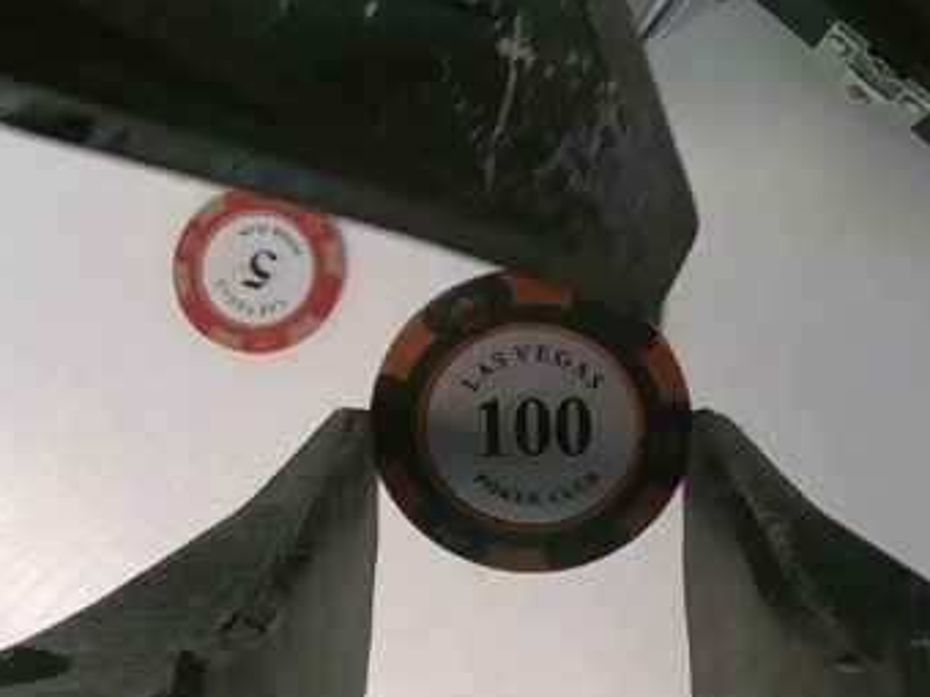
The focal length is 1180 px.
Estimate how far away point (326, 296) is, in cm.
28.0
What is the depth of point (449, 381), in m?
0.142
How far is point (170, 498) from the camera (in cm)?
27.5
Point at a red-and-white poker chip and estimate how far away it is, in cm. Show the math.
Location: (261, 247)
Opposite edges: (175, 250), (334, 300)
Size in pixels = sqrt((334 - 175)^2 + (300 - 250)^2) = 167 px
True size: about 4.0 cm
Depth = focal length * true size / size in pixels = 1180 * 4.0 / 167 = 28.3 cm
